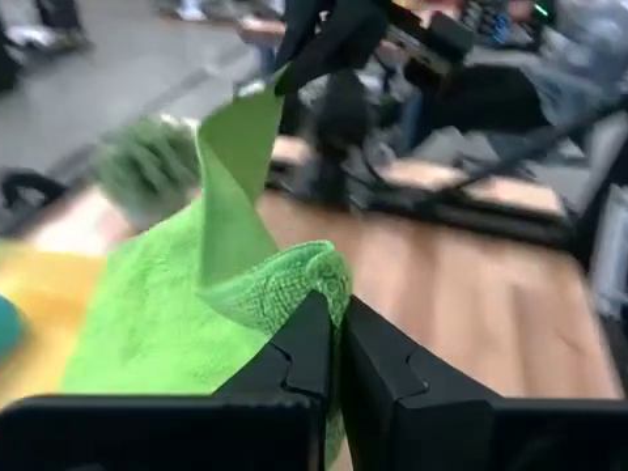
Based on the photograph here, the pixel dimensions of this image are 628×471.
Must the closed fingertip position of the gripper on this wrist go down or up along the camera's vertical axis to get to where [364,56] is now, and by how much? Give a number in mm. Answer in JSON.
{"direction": "up", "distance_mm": 149}

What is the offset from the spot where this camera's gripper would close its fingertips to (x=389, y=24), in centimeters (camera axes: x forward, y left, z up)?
(18.4, -4.5, 16.5)

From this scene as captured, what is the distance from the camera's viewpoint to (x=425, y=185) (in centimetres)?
65.7

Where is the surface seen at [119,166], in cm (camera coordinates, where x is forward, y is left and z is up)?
(49.4, 23.1, 8.2)

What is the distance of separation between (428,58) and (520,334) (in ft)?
1.105

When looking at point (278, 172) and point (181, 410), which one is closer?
point (181, 410)

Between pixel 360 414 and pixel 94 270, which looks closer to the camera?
pixel 360 414

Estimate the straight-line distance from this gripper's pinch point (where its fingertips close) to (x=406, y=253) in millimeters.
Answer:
475

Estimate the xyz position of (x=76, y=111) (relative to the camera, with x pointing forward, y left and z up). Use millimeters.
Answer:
(3158, 1814, 945)

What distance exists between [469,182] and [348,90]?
0.711 feet

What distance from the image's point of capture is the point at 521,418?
36mm

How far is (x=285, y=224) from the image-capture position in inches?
23.69

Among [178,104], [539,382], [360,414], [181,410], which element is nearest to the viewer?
[181,410]

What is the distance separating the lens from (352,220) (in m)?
0.622

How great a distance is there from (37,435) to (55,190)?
68.4cm

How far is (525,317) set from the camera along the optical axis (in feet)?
1.621

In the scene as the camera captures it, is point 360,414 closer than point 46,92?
Yes

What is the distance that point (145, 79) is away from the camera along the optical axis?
3752 mm

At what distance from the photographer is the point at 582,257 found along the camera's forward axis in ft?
1.911

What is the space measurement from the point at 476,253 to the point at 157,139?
0.439 metres

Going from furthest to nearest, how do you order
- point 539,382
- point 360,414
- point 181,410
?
point 539,382 → point 360,414 → point 181,410

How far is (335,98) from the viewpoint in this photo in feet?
1.867

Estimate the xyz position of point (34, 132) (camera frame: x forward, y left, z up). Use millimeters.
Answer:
(2853, 1938, 713)

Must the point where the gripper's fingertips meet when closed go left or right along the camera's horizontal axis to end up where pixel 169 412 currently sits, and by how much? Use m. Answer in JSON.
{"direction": "left", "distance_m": 0.018}

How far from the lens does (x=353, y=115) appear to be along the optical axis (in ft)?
1.873

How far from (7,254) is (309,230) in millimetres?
369

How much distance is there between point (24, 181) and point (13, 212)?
56 millimetres
